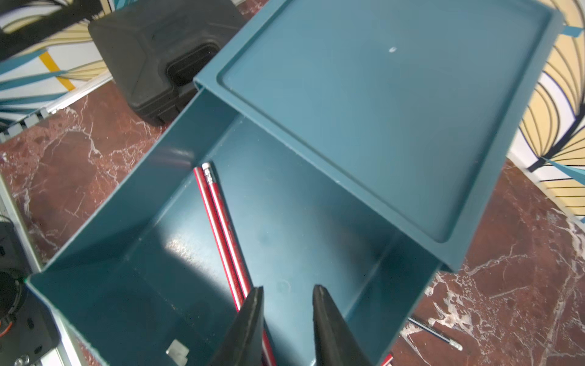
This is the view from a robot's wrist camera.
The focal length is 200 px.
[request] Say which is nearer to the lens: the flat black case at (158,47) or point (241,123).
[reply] point (241,123)
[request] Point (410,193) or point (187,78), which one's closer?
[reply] point (410,193)
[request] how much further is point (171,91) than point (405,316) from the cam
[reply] about 20.5 cm
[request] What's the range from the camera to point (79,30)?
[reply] about 36.9 cm
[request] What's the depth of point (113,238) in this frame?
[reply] about 15.6 cm
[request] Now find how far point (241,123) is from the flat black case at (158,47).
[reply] about 25.7 cm
